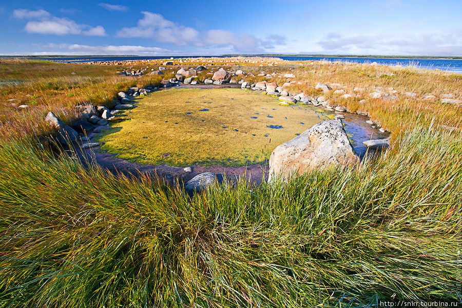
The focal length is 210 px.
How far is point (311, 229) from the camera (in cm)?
170.0
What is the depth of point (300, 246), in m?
1.67
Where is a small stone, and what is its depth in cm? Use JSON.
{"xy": [200, 181], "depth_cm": 245.4}
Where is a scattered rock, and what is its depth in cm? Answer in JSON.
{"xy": [313, 150], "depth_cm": 256.1}
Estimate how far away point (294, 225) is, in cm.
171.3
